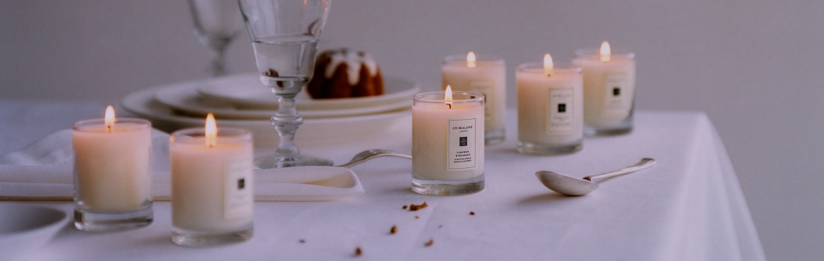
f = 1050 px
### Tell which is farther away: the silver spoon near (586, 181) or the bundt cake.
the bundt cake

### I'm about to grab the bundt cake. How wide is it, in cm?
6.4 cm

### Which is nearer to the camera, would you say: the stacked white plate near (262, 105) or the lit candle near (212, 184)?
the lit candle

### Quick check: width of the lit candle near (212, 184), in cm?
4.3 cm

